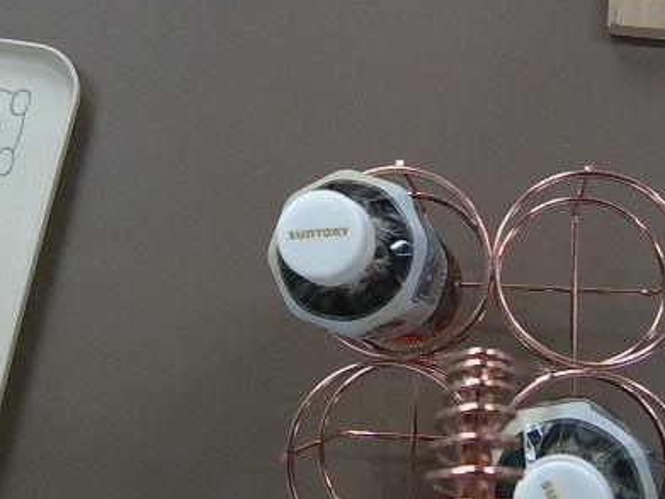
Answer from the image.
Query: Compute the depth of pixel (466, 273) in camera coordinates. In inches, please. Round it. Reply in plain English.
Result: In camera coordinates, pixel (466, 273) has a depth of 20 inches.
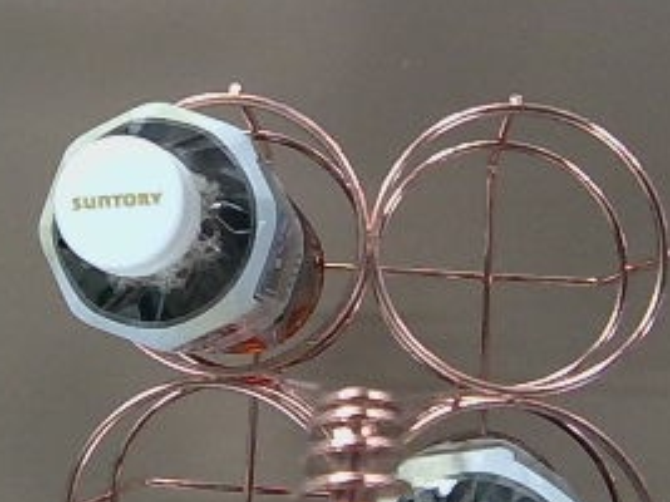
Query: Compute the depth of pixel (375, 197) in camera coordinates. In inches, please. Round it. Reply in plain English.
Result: In camera coordinates, pixel (375, 197) has a depth of 21 inches.
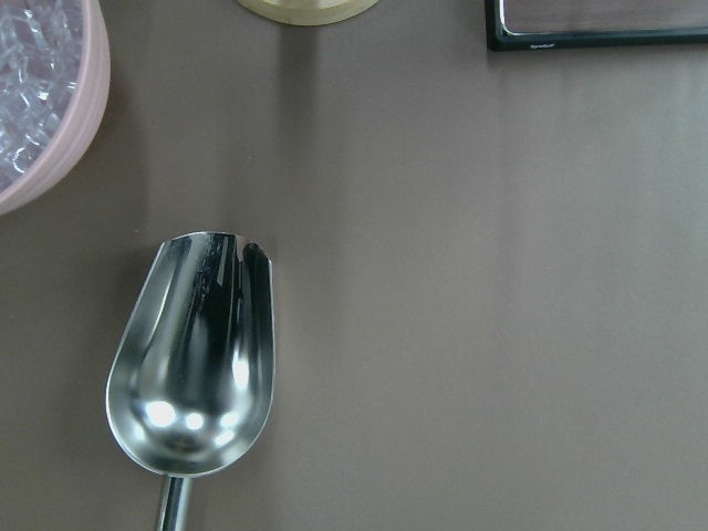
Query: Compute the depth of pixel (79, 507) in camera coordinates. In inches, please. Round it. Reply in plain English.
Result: In camera coordinates, pixel (79, 507) has a depth of 14 inches.
